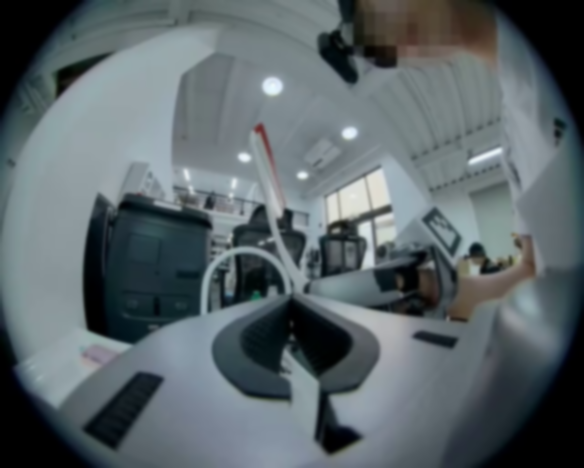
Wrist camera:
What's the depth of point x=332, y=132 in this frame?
3.71 m
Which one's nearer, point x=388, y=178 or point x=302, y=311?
point x=302, y=311
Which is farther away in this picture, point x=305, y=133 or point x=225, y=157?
point x=225, y=157
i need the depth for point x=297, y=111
3.22 m
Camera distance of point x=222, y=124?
3.50 m
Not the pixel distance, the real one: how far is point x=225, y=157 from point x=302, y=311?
5.94 m
